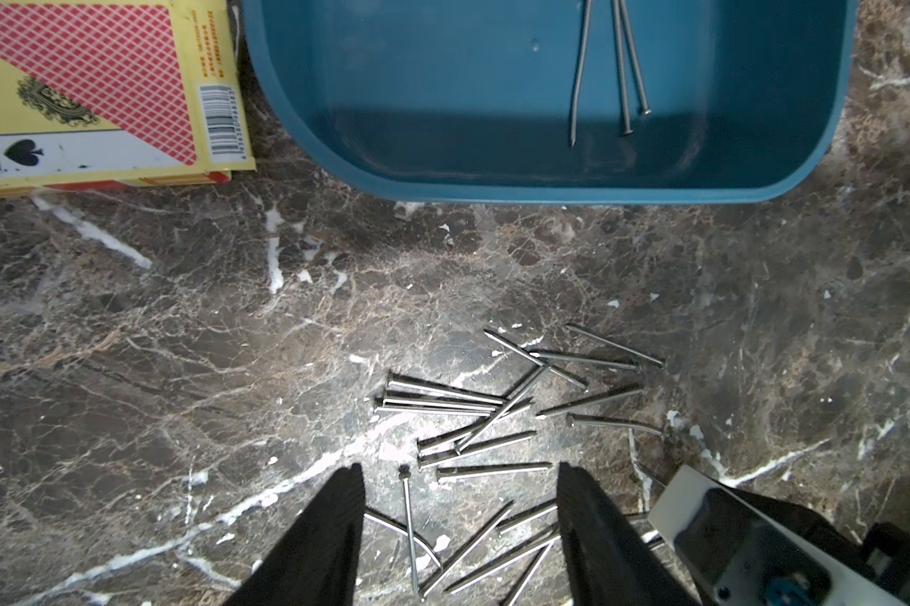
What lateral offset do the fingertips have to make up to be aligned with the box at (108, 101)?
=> left: 13.9 centimetres
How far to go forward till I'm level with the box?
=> approx. 9.1 centimetres
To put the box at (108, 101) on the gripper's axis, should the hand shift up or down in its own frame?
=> up
